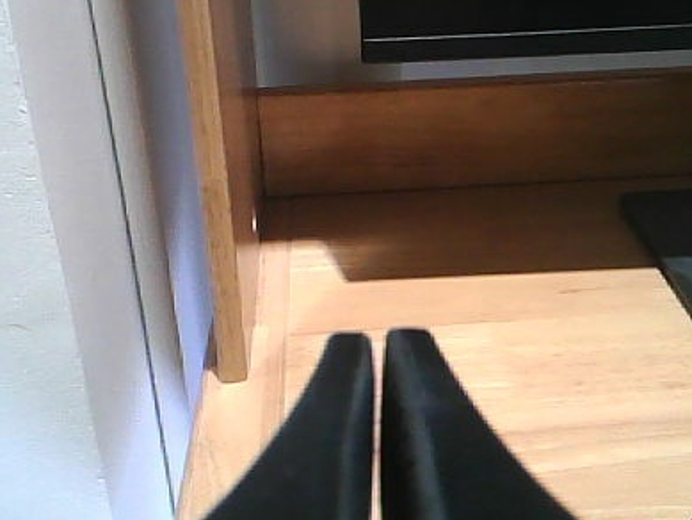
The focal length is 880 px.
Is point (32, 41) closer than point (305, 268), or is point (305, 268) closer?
point (32, 41)

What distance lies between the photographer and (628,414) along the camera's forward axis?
442 mm

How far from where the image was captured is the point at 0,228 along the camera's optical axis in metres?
0.421

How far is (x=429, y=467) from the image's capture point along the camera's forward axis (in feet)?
0.276

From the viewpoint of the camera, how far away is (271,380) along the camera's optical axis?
480 mm

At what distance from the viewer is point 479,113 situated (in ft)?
2.082

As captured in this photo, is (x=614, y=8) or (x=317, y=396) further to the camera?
(x=614, y=8)

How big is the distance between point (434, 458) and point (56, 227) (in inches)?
14.72

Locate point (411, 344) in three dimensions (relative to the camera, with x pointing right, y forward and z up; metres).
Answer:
(0.008, 0.111, -0.011)

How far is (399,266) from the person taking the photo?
576 mm

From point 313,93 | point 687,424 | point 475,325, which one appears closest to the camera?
point 687,424

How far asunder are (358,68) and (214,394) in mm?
294

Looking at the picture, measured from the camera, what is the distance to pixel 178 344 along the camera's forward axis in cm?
61.6

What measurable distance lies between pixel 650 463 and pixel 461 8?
0.779ft

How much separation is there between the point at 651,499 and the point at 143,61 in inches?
14.93

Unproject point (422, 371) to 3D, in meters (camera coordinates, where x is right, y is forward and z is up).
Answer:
(0.009, 0.103, -0.013)

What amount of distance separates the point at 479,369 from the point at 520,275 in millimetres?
102

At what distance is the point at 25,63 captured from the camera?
0.389 m

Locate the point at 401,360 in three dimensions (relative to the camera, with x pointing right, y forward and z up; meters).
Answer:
(0.007, 0.106, -0.012)

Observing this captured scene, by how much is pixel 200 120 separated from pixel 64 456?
8.14 inches

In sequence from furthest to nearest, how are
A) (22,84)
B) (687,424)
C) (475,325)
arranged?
(475,325)
(687,424)
(22,84)

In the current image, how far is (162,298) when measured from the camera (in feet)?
1.943
